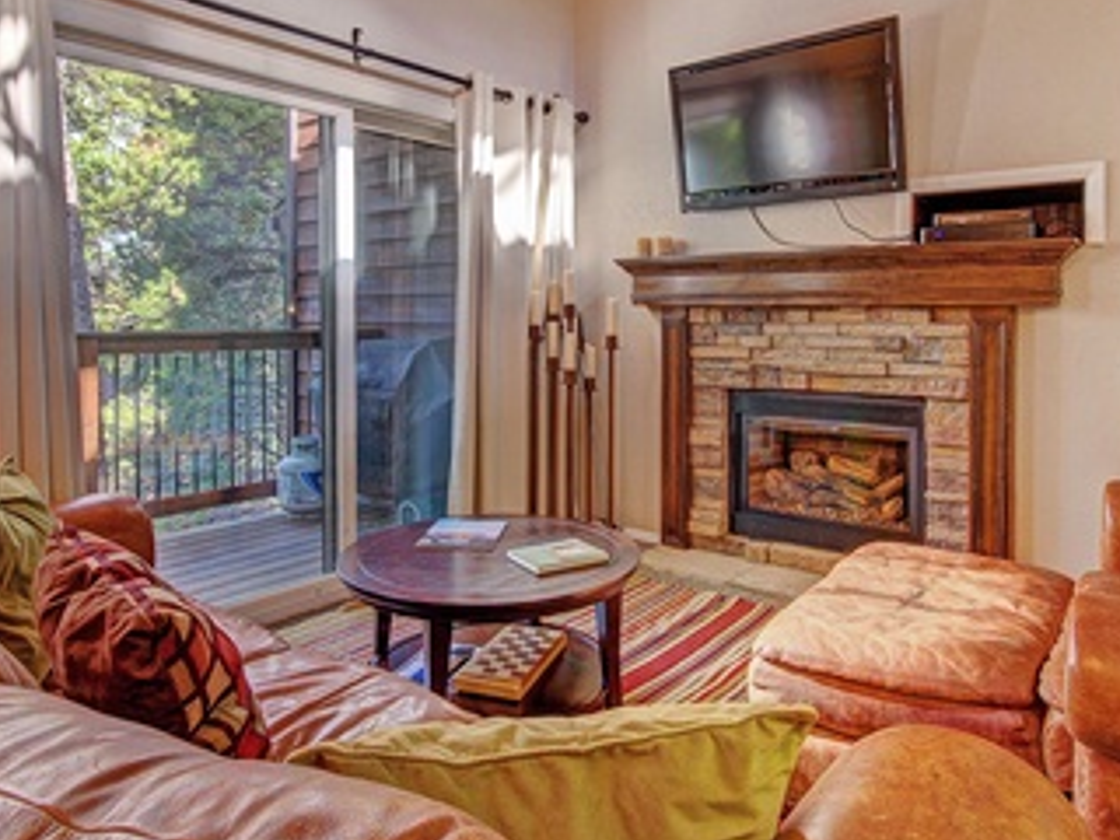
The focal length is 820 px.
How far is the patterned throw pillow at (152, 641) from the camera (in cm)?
85.8
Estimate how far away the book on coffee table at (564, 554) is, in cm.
204.7
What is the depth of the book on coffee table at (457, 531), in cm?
229.4
